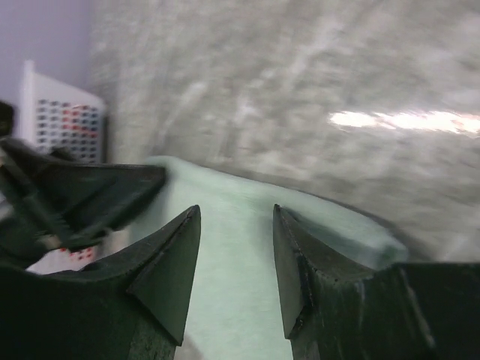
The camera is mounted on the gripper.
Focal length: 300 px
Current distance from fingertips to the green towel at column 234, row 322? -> ~8.6 cm
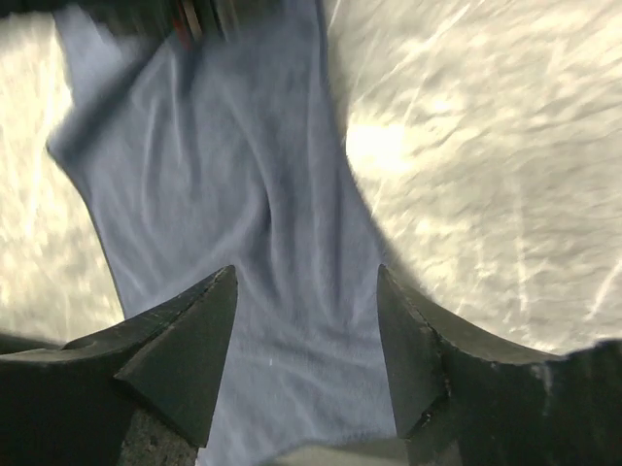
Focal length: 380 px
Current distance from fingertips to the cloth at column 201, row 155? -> ~20.2 cm
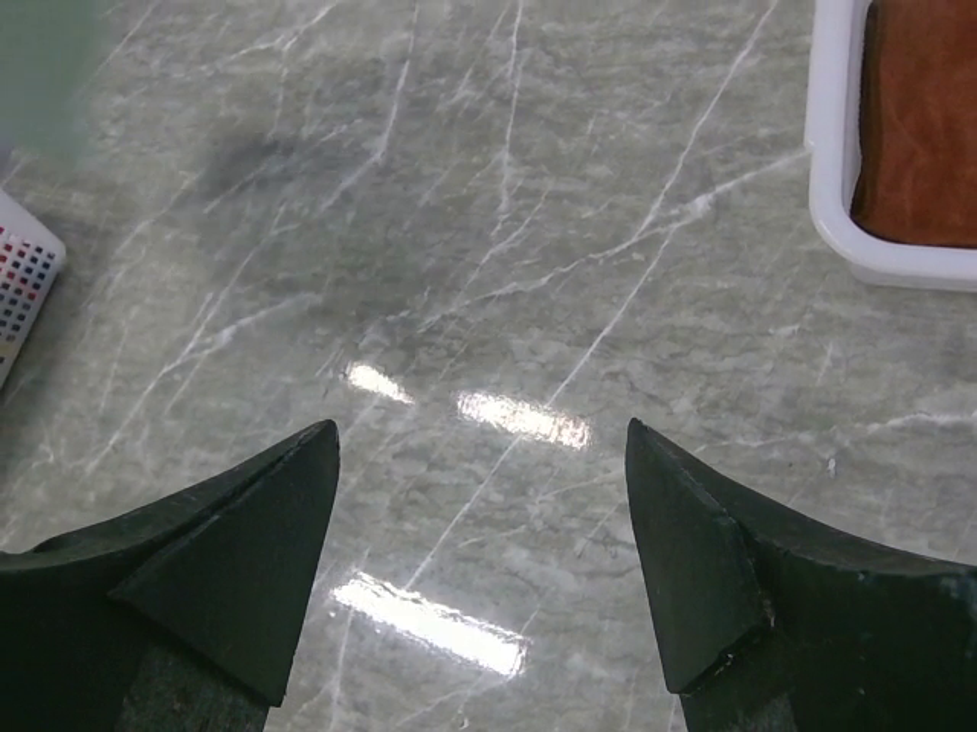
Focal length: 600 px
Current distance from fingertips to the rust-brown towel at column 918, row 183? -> ~34.2 cm
